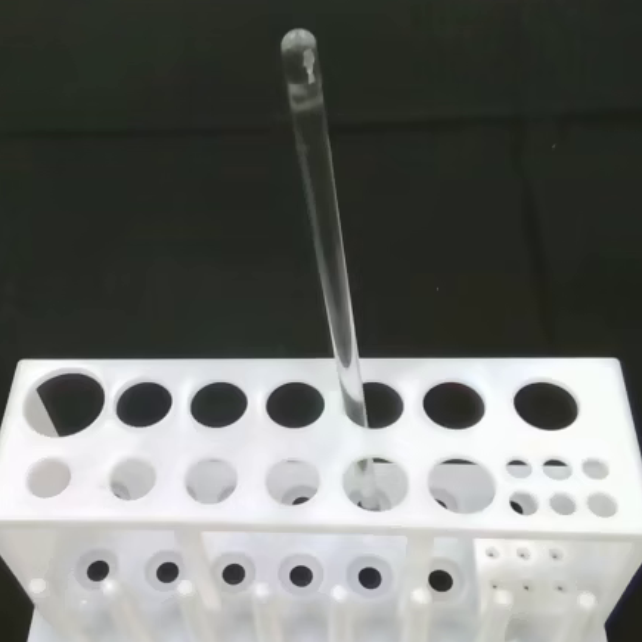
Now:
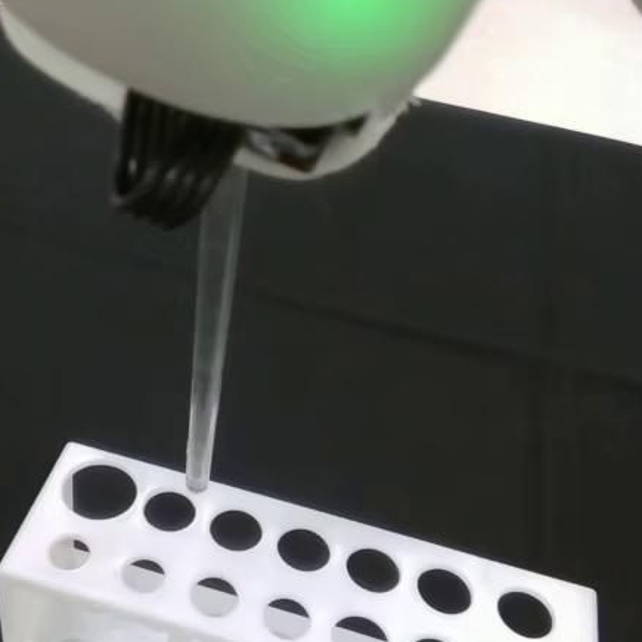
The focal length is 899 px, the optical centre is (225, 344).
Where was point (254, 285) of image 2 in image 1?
[191, 126]
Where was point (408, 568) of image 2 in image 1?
[410, 392]
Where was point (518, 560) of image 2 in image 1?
[534, 339]
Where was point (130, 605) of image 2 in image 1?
[125, 515]
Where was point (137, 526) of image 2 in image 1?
[113, 429]
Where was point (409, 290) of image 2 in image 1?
[358, 81]
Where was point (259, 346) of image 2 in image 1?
[211, 191]
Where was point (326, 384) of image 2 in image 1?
[292, 212]
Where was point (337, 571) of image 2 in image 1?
[335, 417]
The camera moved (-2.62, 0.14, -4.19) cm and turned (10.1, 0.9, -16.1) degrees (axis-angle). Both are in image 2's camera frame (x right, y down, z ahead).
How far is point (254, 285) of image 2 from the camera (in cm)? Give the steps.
In image 1: (191, 126)
Lens distortion: small
Without the rotation = (191, 126) rotated by (-10.1, -0.9, 16.1) degrees = (216, 284)
Parallax in x = 216 - 254 = -38 px
Pixels from centre = 216 - 225 = -9 px
Depth = (focal length · move right - pixels from centre · move ahead) / parallax = (899 · (-2.62) - (-9) · (-4.19)) / (-38) = (-2355.38 - 37.71) / (-38) = -2393.09 / (-38) = 63.0 cm
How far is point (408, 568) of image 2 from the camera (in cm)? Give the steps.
In image 1: (410, 392)
Lens distortion: small
Without the rotation = (410, 392) rotated by (-10.1, -0.9, 16.1) degrees = (357, 601)
Parallax in x = 357 - 408 = -51 px
Pixels from centre = 357 - 225 = 132 px
Depth = (focal length · move right - pixels from centre · move ahead) / parallax = (899 · (-2.62) - 132 · (-4.19)) / (-51) = (-2355.38 - (-553.08)) / (-51) = -1802.3 / (-51) = 35.3 cm
